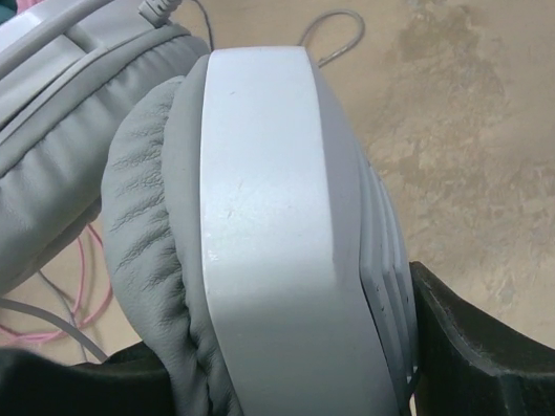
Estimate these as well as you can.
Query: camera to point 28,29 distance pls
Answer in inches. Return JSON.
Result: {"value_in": 5.1}
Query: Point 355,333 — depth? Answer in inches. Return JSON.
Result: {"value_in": 3.0}
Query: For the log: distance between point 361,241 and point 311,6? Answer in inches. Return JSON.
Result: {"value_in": 18.1}
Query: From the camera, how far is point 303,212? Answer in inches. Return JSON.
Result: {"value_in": 3.1}
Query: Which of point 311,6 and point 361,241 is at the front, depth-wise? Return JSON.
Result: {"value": "point 361,241"}
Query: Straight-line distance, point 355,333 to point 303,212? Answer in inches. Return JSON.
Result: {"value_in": 0.9}
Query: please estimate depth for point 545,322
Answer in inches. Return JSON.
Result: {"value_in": 13.8}
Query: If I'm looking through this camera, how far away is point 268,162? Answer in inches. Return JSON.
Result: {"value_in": 3.2}
